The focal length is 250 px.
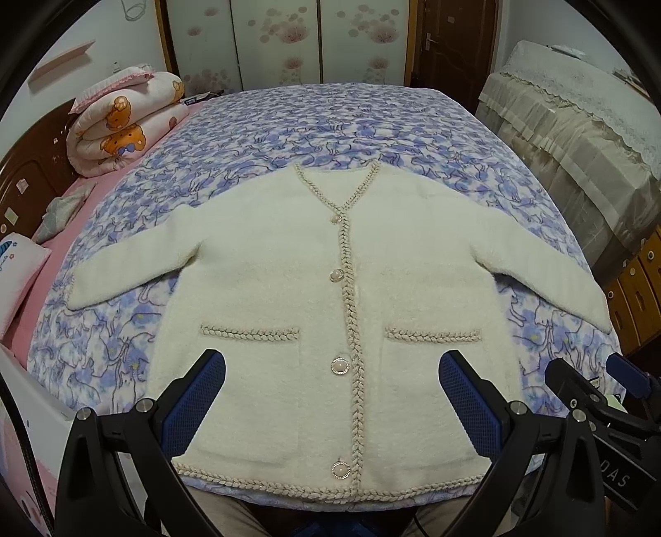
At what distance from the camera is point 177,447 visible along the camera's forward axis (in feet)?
0.202

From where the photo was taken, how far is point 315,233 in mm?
434

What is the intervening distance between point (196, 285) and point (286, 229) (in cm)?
18.4

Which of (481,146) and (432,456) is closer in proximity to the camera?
(432,456)

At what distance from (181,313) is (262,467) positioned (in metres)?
0.253

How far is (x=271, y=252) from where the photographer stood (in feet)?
1.345

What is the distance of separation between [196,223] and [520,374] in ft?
2.037

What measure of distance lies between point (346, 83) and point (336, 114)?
0.661m

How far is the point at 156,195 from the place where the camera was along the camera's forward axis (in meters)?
0.574

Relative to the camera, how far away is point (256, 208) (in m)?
0.472

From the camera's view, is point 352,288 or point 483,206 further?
point 483,206

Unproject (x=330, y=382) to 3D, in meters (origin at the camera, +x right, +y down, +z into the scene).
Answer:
(0.002, 0.123, 0.289)

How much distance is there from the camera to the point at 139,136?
0.771 metres

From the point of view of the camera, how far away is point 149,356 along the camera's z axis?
315mm

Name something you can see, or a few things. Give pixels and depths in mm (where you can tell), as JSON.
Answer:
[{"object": "cream fleece cardigan", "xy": [284, 264], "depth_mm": 398}, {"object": "pillow", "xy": [21, 268]}, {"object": "rolled bear-print quilt", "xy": [124, 124]}, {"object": "purple floral blanket", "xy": [330, 124], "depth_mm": 750}]

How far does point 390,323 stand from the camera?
0.332m

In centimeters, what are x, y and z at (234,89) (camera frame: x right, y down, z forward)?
(-84.1, -169.5, 168.0)

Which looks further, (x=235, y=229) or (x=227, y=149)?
(x=227, y=149)
